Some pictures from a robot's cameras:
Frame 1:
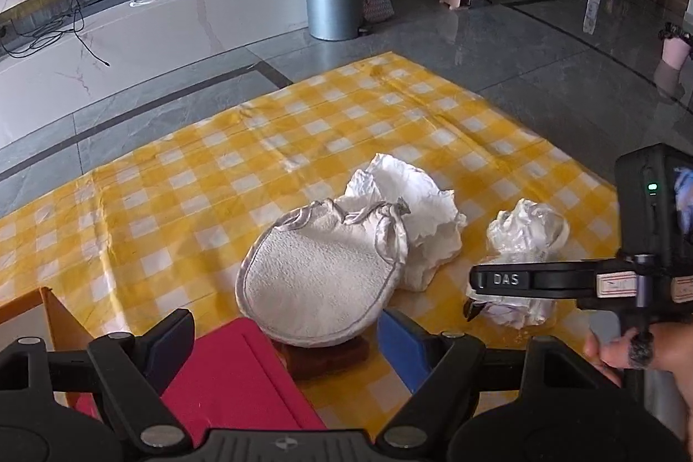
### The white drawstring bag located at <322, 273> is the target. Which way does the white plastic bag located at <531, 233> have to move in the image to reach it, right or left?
left

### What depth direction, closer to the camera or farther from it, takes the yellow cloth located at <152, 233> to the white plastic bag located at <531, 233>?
closer

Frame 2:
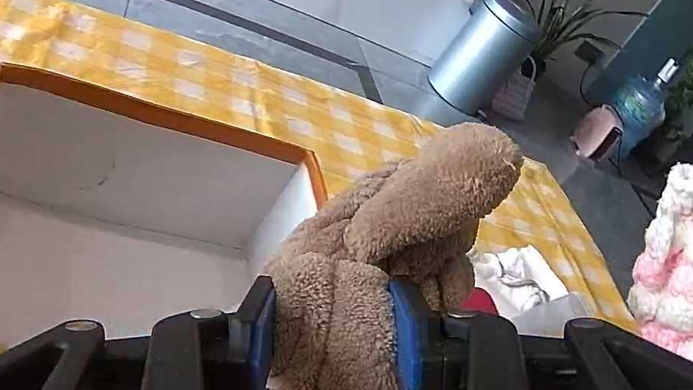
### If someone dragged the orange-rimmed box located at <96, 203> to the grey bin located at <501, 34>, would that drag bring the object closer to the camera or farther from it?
farther

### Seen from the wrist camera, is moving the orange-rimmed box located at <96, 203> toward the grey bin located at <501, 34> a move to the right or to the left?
right

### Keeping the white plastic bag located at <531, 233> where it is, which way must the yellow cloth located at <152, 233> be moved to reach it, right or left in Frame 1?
right

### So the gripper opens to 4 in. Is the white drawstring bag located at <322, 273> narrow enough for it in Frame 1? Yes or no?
no

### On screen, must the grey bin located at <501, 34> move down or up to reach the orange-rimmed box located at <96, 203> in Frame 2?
down

